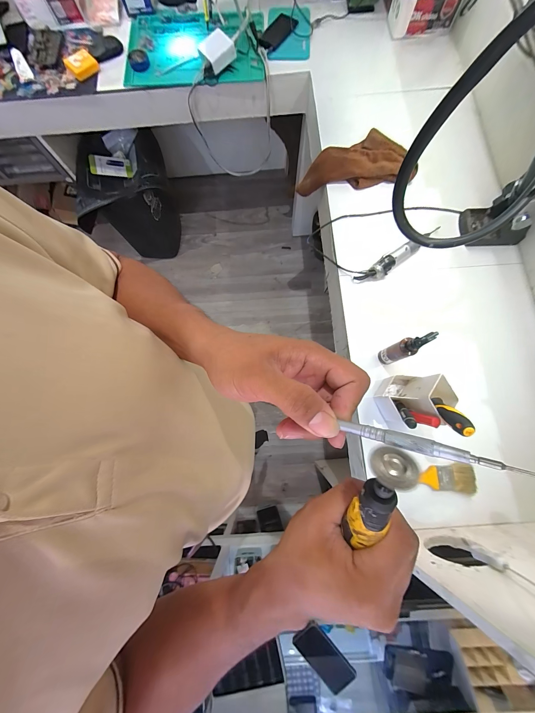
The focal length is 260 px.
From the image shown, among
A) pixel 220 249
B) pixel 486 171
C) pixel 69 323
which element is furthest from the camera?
pixel 220 249

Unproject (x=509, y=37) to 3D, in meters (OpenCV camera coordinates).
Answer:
(0.206, -0.271, 0.217)

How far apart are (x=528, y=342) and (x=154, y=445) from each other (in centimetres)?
83.6

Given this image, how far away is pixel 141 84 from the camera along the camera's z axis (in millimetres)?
787

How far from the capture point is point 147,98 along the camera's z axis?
2.669 ft

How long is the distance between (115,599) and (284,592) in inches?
4.79

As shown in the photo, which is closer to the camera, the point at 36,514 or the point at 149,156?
the point at 36,514

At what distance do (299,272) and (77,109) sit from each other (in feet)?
3.555

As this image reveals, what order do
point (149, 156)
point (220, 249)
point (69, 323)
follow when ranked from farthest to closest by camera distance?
point (220, 249) → point (149, 156) → point (69, 323)

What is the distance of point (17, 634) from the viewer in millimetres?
124

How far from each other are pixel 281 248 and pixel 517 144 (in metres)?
1.029

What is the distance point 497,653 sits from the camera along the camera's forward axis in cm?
57.4

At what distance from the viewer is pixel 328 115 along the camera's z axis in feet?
2.749

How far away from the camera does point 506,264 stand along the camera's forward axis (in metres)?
0.642

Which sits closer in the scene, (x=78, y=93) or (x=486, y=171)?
(x=78, y=93)

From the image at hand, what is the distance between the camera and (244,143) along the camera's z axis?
38.88 inches

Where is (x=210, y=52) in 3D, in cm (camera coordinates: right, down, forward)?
(-17.4, -92.5, 77.7)

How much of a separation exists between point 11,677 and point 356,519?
0.194 metres

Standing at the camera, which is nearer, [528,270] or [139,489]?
[139,489]

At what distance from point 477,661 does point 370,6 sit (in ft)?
6.012

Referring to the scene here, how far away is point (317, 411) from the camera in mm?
164

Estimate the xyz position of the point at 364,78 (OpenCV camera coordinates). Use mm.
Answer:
(292, -838, 770)

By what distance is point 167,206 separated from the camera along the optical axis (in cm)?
140.7
